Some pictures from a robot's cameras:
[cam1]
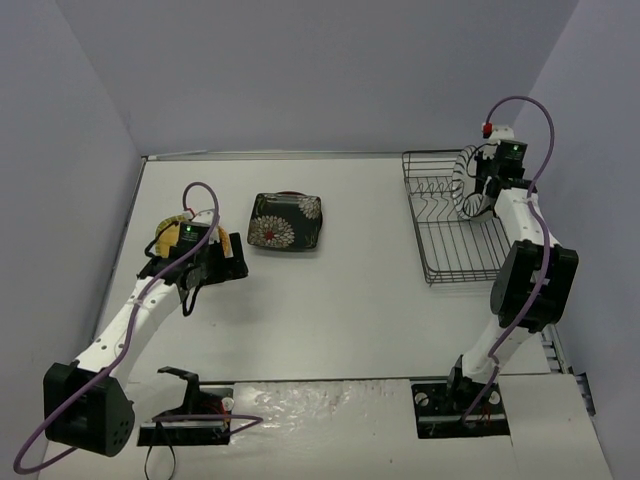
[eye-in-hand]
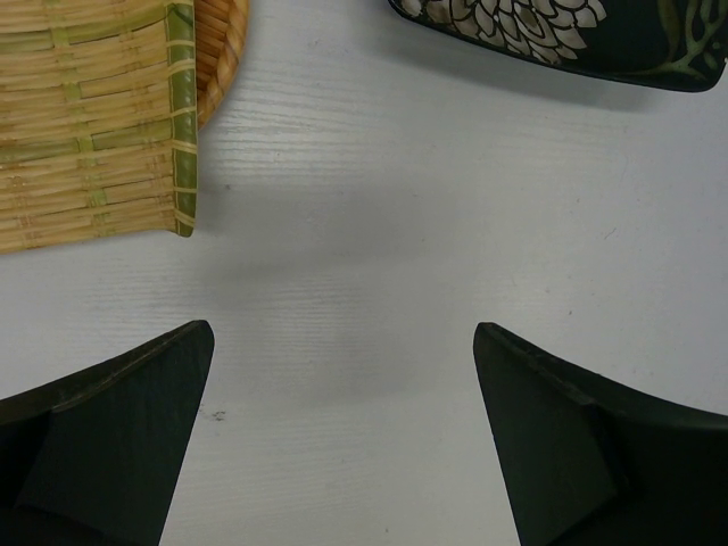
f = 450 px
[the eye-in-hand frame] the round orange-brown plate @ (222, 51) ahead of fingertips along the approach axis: 4.7 in
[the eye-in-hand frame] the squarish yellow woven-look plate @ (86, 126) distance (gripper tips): 5.2 in
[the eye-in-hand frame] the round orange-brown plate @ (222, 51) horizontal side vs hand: left
